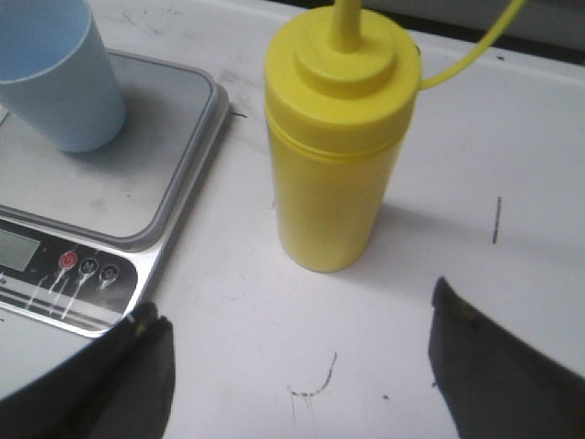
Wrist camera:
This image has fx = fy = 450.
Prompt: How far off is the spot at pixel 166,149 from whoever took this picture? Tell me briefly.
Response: Roughly 309 mm from the viewpoint.

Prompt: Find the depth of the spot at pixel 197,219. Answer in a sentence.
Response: It's about 325 mm away.

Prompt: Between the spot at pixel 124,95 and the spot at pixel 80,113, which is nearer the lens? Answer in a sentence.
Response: The closer one is the spot at pixel 80,113.

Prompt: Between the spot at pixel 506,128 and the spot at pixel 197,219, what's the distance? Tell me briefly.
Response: Best guess: 250 mm.

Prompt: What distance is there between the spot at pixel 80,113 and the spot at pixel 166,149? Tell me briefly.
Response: Somewhere around 59 mm.

